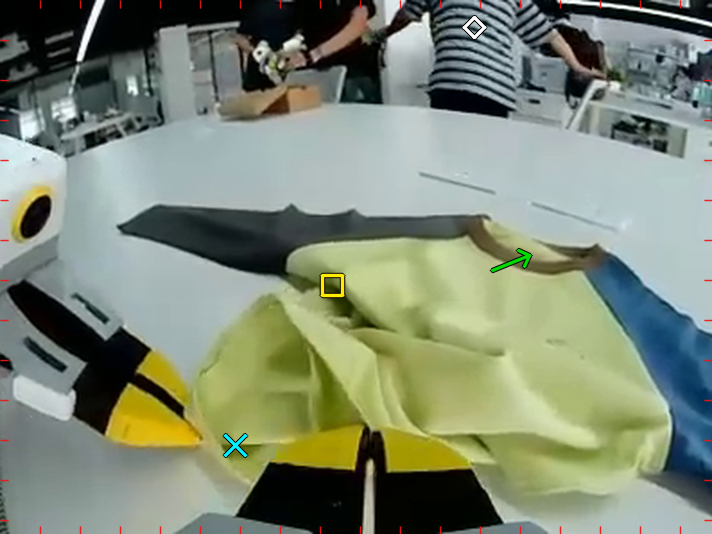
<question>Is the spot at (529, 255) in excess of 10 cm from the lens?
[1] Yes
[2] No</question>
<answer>[1]</answer>
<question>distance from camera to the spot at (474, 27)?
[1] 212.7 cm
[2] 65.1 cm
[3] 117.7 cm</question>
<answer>[3]</answer>
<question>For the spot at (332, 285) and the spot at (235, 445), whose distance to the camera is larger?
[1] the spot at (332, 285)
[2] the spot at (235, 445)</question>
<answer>[1]</answer>
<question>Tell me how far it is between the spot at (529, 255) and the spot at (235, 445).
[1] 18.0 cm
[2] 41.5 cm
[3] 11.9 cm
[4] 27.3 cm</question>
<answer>[4]</answer>
